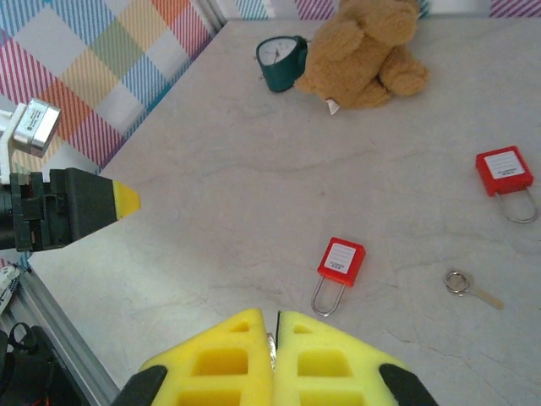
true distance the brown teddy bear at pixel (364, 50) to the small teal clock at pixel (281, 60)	15.4 cm
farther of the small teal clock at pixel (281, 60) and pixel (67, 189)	The small teal clock at pixel (281, 60)
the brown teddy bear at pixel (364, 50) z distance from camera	43.1 cm
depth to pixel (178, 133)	65.6 cm
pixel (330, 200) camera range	43.4 cm
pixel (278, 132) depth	53.9 cm
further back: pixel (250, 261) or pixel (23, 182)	Pixel (250, 261)
